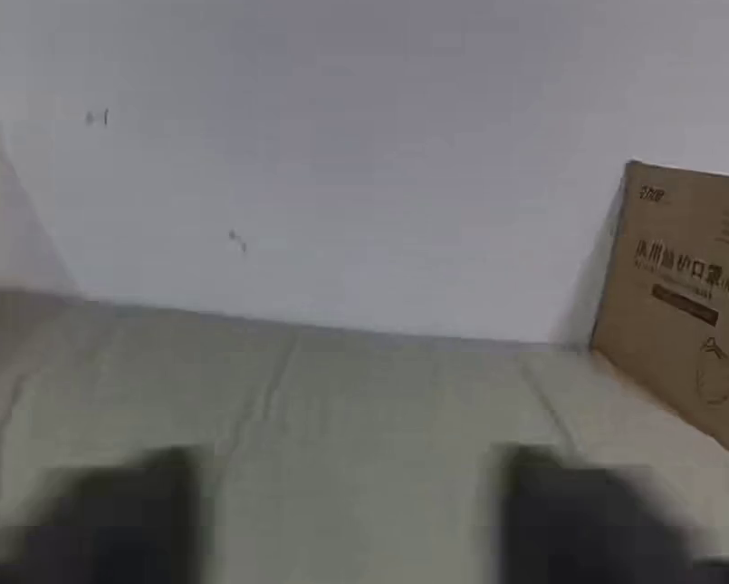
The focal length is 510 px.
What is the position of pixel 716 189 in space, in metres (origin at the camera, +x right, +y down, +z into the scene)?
(0.732, -0.192, 0.894)

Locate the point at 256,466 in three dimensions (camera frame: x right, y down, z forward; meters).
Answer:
(-0.130, 0.217, 0.605)

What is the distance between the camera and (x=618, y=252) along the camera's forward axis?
1.22m

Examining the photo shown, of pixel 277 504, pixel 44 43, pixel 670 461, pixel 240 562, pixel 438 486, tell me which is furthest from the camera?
pixel 44 43

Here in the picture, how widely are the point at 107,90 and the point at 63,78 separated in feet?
0.34

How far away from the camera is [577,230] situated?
3.949 feet

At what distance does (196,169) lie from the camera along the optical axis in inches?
39.35

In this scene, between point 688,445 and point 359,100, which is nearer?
point 688,445

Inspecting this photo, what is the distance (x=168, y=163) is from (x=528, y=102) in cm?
80.4

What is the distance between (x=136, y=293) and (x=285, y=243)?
34.8 centimetres

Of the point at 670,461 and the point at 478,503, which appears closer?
the point at 478,503

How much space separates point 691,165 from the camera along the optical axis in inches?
47.88

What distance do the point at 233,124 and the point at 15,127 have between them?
486 mm

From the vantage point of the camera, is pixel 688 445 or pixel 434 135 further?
pixel 434 135

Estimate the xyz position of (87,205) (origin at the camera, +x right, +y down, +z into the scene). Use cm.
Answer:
(-58.6, -17.3, 97.6)

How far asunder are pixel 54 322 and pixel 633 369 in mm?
1254

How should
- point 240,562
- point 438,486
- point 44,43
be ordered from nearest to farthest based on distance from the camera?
point 240,562 → point 438,486 → point 44,43

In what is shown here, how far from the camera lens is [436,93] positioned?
1041 mm

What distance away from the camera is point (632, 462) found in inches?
28.59

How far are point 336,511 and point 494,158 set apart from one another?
2.769 ft

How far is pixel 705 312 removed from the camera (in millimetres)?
912

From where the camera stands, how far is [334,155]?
3.422 feet

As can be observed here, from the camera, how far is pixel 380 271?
3.734 feet
